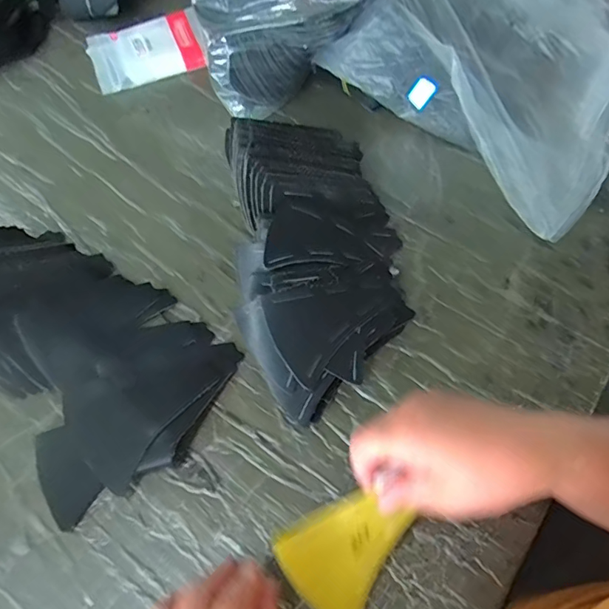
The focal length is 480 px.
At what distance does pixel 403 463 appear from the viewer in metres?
0.300

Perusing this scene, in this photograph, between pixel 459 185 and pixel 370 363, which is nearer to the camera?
pixel 370 363

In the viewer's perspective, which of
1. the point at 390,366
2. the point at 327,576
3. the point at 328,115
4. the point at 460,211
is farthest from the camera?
the point at 328,115

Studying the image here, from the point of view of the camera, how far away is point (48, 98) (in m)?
0.619

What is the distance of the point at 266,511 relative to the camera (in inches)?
14.70

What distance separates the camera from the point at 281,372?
1.326 feet

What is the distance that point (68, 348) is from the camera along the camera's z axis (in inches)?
17.06

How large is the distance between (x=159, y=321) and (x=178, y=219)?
0.417 ft

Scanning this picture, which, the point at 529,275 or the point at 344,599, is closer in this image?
the point at 344,599

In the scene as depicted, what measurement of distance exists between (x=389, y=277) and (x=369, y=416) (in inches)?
5.23

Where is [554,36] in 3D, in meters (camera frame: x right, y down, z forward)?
(0.260, -0.279, 0.500)

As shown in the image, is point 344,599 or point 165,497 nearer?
point 344,599

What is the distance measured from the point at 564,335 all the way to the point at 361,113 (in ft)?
1.126

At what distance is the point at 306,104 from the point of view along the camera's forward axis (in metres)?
0.603

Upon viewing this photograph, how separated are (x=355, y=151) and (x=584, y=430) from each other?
373 millimetres

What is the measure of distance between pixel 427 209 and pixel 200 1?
1.137 feet

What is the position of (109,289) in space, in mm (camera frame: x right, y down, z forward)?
(-190, -15, 467)

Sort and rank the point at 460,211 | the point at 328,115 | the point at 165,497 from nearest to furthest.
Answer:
the point at 165,497, the point at 460,211, the point at 328,115

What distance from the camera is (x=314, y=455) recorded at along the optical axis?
1.293 ft

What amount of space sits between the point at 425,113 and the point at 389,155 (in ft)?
0.209

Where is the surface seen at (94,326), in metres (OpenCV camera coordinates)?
(-0.194, 0.020, 0.443)

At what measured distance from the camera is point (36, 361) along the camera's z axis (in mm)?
430

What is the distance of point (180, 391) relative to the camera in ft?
1.369
